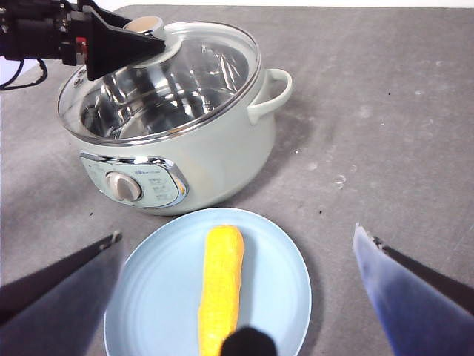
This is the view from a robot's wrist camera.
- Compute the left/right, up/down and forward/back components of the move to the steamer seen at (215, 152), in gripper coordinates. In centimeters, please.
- left: 2.8 cm; down: 2.9 cm; forward: 21.6 cm
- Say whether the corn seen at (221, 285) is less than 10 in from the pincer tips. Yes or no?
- yes
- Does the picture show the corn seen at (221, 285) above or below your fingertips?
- below
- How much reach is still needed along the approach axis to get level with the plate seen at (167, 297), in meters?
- 0.164 m
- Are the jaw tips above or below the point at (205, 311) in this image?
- above
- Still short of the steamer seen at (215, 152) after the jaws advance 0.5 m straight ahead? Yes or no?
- no
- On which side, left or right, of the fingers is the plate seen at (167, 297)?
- left
